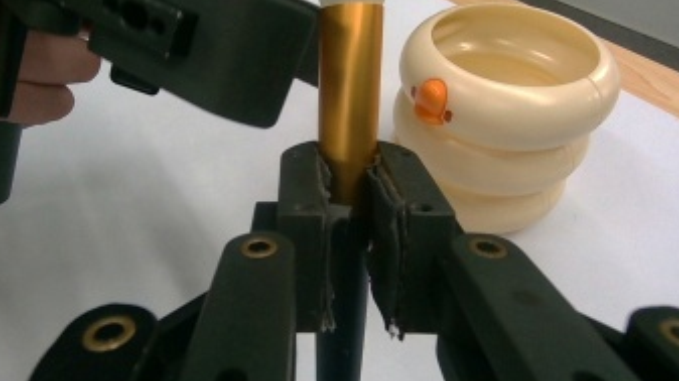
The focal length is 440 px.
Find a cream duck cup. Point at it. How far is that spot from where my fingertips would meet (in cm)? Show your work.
Where the fingertips would meet: at (339, 194), depth ≈ 11.2 cm
Cream duck cup: at (498, 109), depth ≈ 18.6 cm
Ahead = object depth − fingertip depth = 18.6 − 11.2 = 7.4 cm
Right of the fingertips ≈ 7.4 cm
Down from the fingertips ≈ -3.1 cm
Total distance = √(ahead² + right² + down²) = √(7.4² + 7.4² + (-3.1)²) = 10.9 cm
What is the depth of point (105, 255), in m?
0.251
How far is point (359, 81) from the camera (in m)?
0.084
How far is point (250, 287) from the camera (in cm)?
6.1
